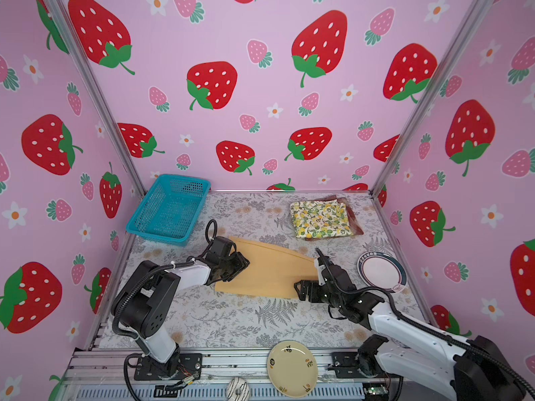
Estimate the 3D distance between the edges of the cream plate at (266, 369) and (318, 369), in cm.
15.7
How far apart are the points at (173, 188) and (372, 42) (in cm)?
96.8
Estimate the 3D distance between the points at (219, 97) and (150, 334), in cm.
81.1
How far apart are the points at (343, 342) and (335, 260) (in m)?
0.311
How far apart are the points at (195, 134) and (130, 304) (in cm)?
76.6
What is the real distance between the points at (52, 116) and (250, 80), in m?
0.627
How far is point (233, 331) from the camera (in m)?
0.823
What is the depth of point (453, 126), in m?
0.811
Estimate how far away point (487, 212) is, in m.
0.688
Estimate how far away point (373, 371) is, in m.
0.681
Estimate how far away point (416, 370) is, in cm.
53.9
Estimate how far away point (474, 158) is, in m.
0.716
